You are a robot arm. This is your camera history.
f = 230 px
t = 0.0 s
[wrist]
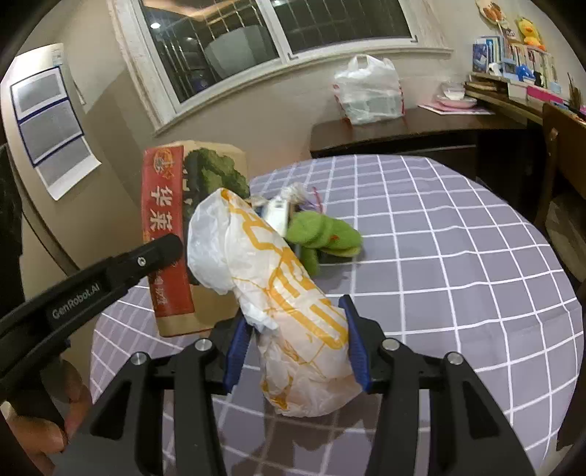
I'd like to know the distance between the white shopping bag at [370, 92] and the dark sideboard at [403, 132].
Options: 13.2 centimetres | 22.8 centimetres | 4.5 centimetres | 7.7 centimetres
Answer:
22.8 centimetres
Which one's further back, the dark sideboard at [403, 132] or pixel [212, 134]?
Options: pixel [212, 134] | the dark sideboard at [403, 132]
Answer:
pixel [212, 134]
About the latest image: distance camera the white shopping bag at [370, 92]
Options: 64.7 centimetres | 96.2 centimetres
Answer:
64.7 centimetres
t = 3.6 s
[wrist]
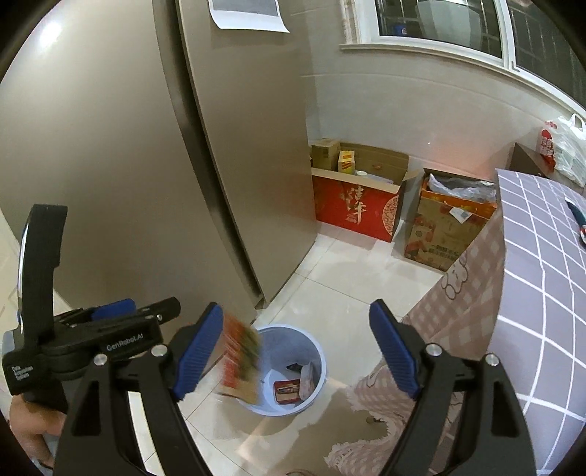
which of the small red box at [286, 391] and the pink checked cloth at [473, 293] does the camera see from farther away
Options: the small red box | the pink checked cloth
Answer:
the small red box
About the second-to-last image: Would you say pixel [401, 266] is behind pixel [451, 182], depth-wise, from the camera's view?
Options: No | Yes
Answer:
No
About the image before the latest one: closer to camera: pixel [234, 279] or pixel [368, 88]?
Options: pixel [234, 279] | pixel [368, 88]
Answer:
pixel [234, 279]
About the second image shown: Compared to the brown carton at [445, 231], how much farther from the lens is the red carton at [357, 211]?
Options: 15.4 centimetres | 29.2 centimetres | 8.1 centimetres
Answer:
29.2 centimetres
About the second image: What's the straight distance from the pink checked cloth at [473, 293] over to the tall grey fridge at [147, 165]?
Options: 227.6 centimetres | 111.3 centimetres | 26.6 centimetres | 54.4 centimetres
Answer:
54.4 centimetres
